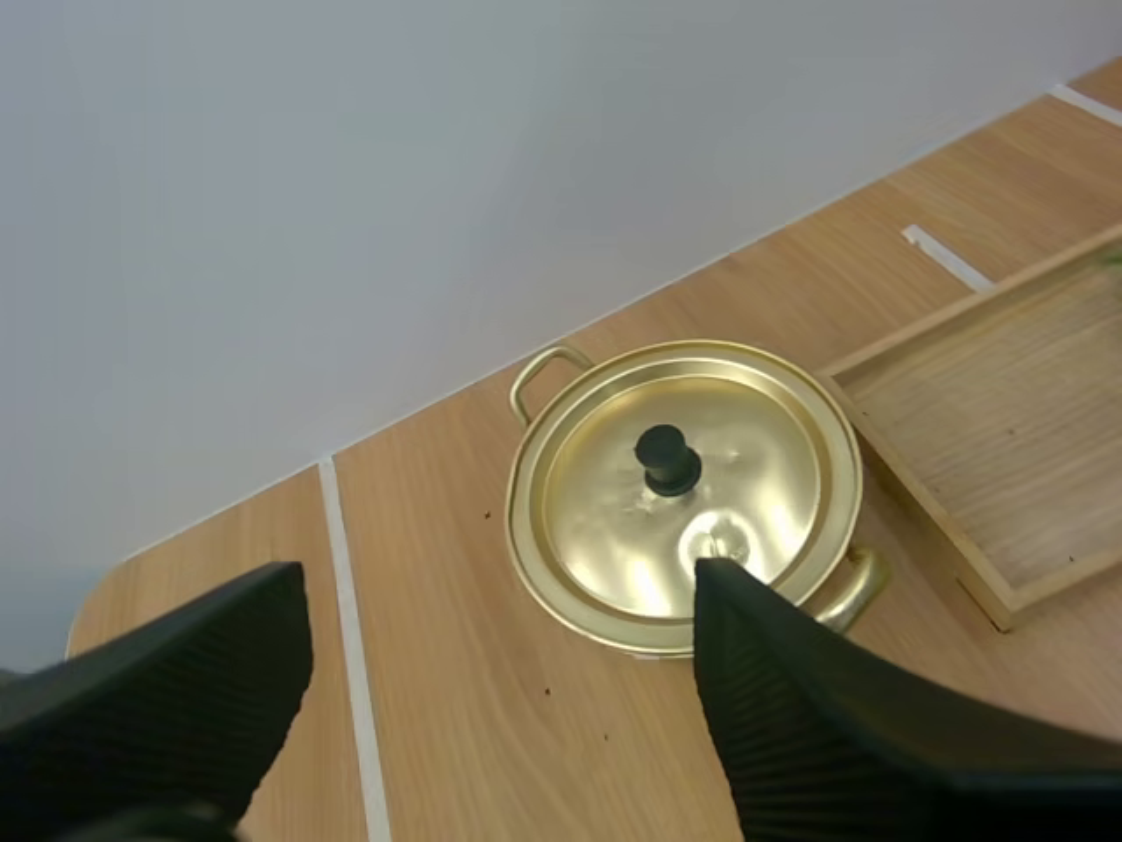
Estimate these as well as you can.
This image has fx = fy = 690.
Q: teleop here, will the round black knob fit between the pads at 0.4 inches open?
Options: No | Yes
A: No
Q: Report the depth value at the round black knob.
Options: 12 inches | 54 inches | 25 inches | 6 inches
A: 12 inches
